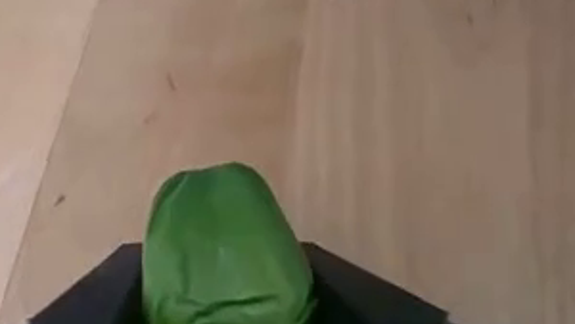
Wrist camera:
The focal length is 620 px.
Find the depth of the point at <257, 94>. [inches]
Estimated at 5.1 in.
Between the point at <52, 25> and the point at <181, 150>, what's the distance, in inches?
They're about 1.7 in apart.
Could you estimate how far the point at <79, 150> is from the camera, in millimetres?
About 119 mm.
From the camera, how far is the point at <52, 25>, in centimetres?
Maybe 13.3 cm.
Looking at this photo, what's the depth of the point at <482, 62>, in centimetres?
13.8 cm from the camera.
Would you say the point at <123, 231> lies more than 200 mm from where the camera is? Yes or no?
no
